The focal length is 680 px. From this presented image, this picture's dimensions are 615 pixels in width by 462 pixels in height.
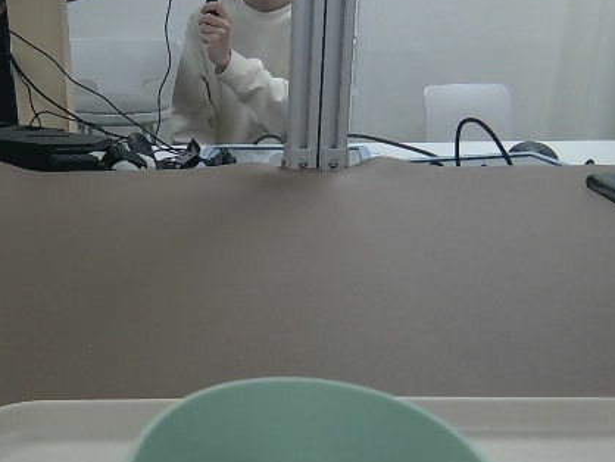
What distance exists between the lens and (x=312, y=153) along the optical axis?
0.733 meters

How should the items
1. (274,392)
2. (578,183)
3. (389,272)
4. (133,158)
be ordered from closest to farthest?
(274,392), (389,272), (578,183), (133,158)

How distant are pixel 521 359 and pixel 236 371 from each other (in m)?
0.146

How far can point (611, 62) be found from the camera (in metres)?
2.605

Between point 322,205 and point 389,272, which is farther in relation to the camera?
point 322,205

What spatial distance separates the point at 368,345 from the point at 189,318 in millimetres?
103

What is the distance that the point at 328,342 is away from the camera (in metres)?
0.368

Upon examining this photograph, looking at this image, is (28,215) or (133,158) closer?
(28,215)

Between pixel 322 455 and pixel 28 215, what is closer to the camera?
pixel 322 455

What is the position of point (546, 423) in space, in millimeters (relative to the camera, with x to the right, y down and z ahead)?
(99, 80, 293)

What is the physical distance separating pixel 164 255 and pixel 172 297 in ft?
0.253

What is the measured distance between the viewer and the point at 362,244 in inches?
20.56

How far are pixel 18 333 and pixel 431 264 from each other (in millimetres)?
278

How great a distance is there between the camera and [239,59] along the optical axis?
5.087 feet

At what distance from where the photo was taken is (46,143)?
736 millimetres

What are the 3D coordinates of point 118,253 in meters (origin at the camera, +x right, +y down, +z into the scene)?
(-0.136, 0.016, 0.485)

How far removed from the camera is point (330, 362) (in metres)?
0.345

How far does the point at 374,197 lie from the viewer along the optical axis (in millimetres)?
652

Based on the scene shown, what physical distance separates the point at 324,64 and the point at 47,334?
1.457 ft

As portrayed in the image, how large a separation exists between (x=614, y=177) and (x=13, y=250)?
57.0 cm

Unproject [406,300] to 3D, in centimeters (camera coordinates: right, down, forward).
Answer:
(6.0, 4.3, 42.5)

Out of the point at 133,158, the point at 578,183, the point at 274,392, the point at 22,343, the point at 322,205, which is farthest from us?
the point at 133,158

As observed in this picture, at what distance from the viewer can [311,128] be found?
0.725 meters
